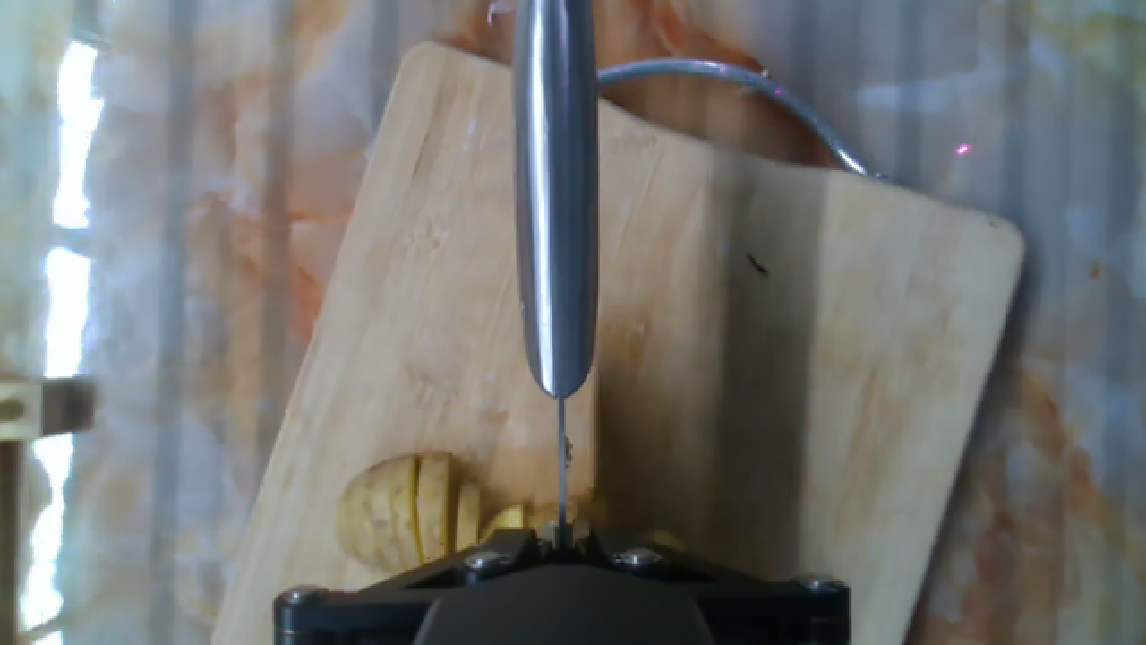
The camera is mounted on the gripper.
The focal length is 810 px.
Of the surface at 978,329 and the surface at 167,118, the surface at 167,118 is lower.
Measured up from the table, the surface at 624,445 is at 1.8 centimeters.
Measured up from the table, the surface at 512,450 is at 1.8 centimeters.
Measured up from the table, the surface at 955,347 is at 2.0 centimeters.
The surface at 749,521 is 1.8 centimeters above the table.
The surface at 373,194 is 1.7 centimeters above the table.
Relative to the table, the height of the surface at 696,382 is 1.8 centimeters.
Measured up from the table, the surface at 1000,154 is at 0.0 centimeters.
